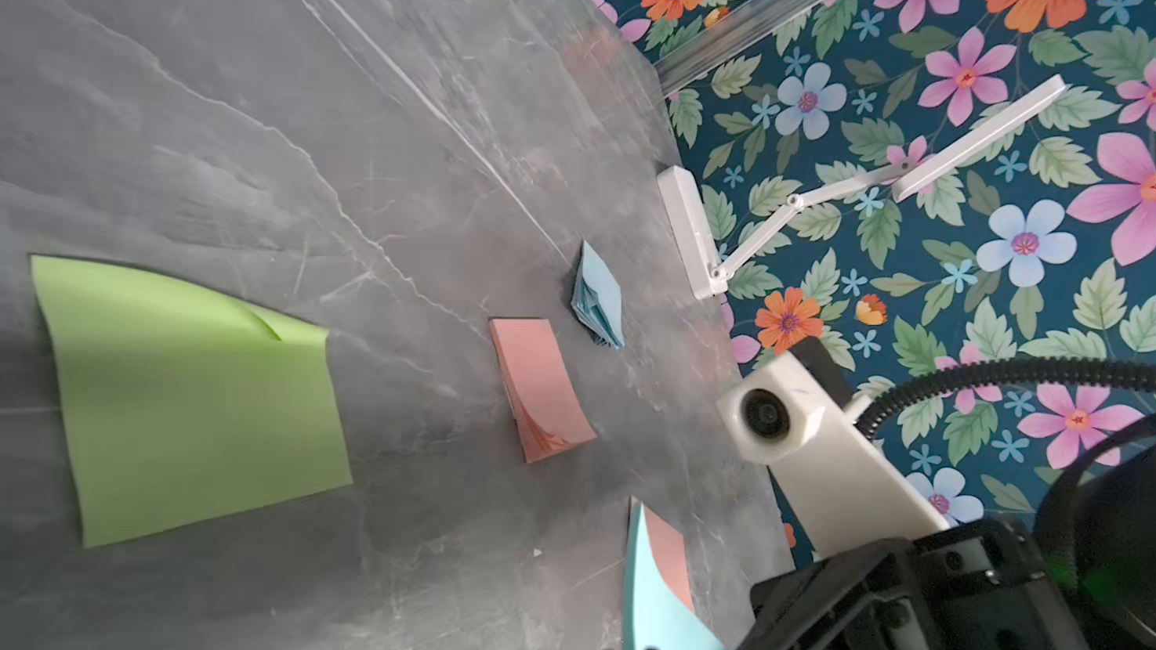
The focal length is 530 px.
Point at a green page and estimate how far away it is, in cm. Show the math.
Location: (202, 422)
Endpoints: (174, 279), (220, 514)
Span in the image = √((220 - 174)² + (514 - 279)²) = 239 px
Physical span ≈ 7.1 cm
Distance = focal length × physical span / span in the image = 530 × 7.1 / 239 = 15.7 cm
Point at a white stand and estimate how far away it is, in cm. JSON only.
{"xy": [708, 272], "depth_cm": 59.9}
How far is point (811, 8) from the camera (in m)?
0.673
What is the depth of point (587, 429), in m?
0.320
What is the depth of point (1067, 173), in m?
0.577
